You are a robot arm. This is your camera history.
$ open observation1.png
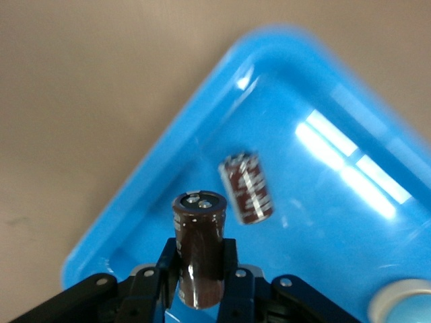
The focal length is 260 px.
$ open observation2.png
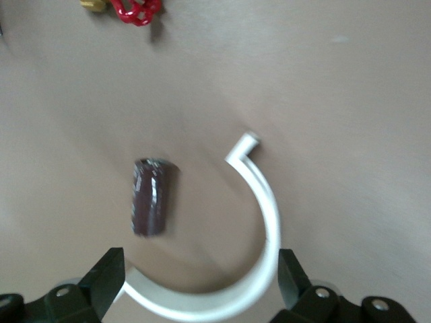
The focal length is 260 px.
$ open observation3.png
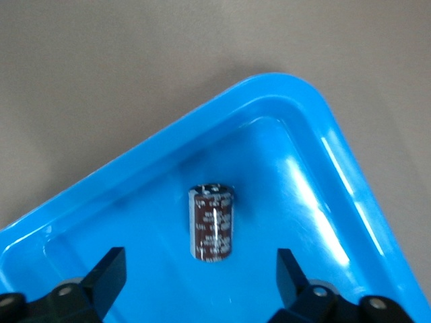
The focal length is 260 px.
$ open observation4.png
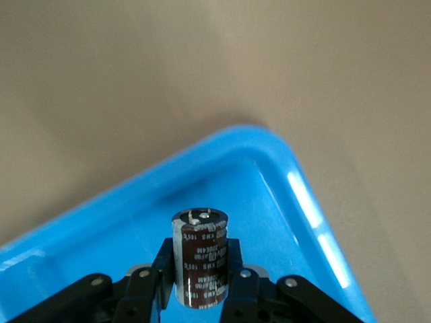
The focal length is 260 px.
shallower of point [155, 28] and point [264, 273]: point [264, 273]
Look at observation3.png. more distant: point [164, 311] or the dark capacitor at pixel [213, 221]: point [164, 311]
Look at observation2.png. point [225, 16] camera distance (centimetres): 19.7
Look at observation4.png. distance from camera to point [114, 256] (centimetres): 21.7
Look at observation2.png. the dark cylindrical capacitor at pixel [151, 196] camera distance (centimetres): 21.1
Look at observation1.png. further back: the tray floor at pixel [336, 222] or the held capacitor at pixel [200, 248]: tray floor
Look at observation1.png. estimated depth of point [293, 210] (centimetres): 20.9
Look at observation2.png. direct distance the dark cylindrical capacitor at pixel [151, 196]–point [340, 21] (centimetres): 19.0
